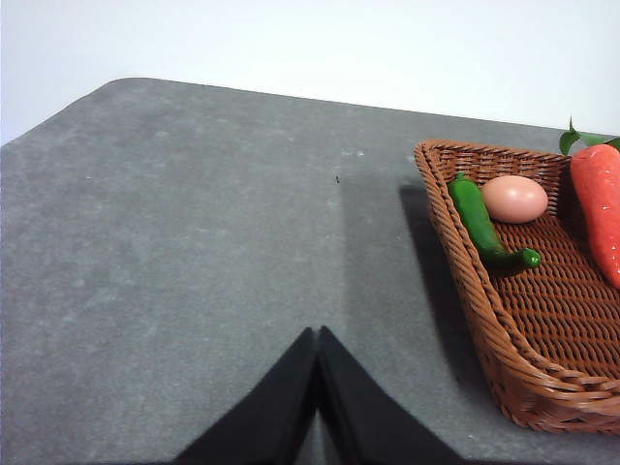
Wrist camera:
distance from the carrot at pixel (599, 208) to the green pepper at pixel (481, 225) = 11.0 centimetres.
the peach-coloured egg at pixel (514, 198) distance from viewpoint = 39.0 centimetres.
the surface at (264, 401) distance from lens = 8.3 centimetres.
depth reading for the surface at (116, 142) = 48.9 centimetres.
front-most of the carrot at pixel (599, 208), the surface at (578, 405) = The surface at (578, 405).
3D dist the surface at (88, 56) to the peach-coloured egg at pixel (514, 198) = 64.3 centimetres.
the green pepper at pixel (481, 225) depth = 35.0 centimetres.
